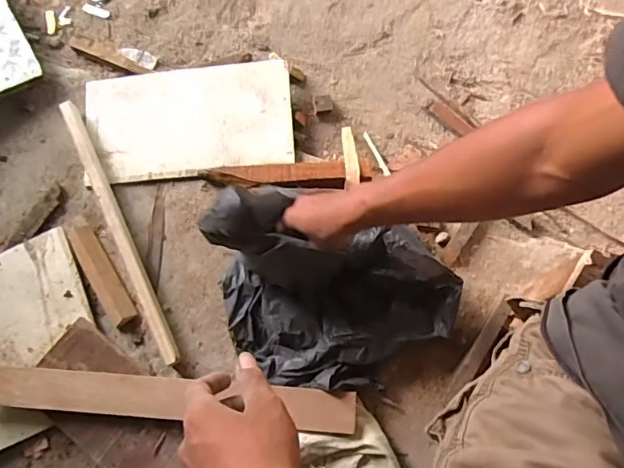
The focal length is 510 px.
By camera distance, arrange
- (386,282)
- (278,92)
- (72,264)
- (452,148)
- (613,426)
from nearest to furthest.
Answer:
(613,426), (452,148), (386,282), (72,264), (278,92)

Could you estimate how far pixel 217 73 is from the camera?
0.843 metres

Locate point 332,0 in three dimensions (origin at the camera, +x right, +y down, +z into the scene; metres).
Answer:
(0.038, -0.429, 0.933)

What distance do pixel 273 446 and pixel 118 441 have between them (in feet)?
1.508

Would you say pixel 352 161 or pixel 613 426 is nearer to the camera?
pixel 613 426

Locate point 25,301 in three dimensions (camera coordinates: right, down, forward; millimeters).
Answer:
(-416, 99, 737)

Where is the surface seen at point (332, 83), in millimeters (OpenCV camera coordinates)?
(35, -260, 878)

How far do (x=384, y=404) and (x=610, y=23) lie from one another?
752 millimetres

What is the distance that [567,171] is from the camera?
34.1cm

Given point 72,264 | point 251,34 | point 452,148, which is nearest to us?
point 452,148

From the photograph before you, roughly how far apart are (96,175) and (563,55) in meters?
0.789

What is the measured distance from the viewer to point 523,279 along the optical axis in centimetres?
72.5

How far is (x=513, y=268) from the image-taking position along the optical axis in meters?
0.727

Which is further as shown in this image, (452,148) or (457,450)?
(452,148)

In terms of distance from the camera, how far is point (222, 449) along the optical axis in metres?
0.300

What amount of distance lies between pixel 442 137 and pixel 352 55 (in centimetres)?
21.9

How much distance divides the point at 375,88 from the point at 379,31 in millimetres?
113

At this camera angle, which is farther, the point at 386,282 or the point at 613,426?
the point at 386,282

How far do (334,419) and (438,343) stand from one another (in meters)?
0.174

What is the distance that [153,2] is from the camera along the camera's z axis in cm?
94.6

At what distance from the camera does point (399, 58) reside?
872 millimetres

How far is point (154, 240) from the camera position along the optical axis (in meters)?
0.771

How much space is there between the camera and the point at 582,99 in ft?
1.062
